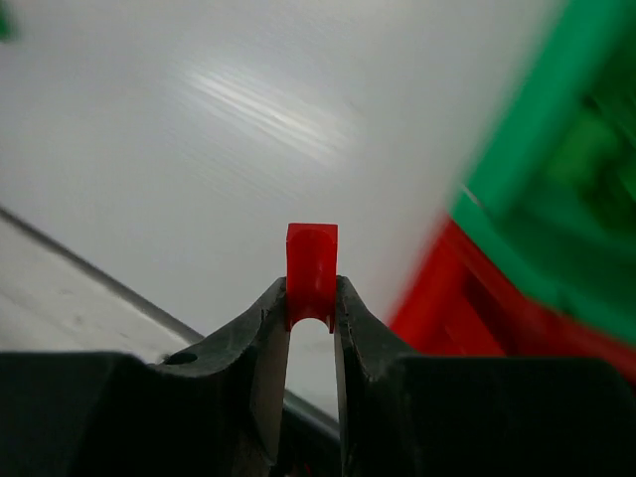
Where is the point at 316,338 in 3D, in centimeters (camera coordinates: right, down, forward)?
(-0.2, 2.3, 8.7)

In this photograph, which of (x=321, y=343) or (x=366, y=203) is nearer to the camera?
(x=321, y=343)

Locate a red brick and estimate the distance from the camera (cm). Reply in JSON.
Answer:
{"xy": [310, 262], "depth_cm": 12.5}

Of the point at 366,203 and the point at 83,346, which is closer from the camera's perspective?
the point at 366,203

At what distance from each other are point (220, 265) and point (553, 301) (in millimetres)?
245

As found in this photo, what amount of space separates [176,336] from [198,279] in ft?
0.251

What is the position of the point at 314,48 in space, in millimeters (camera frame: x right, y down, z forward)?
(-7, -112, 230)

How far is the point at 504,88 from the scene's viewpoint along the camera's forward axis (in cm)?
20.2

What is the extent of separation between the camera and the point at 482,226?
18.5cm

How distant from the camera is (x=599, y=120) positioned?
0.541ft

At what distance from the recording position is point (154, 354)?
1.302 feet

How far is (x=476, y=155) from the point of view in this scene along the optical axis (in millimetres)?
219

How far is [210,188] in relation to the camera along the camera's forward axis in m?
0.297

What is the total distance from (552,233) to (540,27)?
100mm

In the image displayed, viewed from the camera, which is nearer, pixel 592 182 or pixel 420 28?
pixel 592 182

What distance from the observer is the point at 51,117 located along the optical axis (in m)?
0.333

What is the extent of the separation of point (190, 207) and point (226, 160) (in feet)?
0.183

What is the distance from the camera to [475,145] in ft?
0.712
